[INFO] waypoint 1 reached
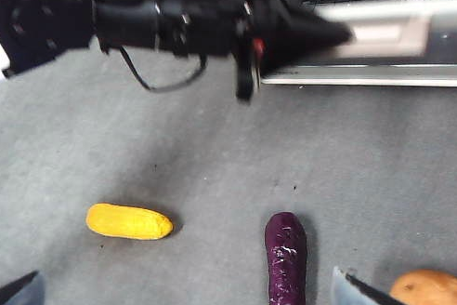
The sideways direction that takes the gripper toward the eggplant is right.
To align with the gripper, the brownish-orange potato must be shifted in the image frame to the left.
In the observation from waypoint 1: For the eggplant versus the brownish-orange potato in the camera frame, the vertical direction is up.
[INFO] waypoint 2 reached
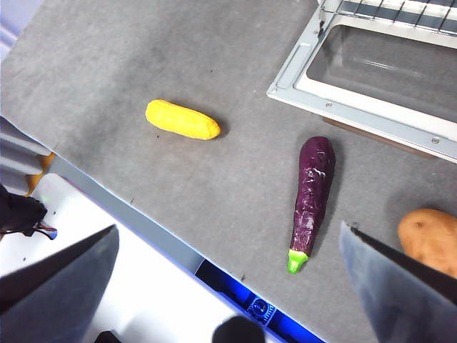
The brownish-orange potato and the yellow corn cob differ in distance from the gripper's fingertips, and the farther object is the yellow corn cob.
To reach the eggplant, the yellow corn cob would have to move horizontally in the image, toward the right.
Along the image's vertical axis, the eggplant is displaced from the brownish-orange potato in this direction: up.
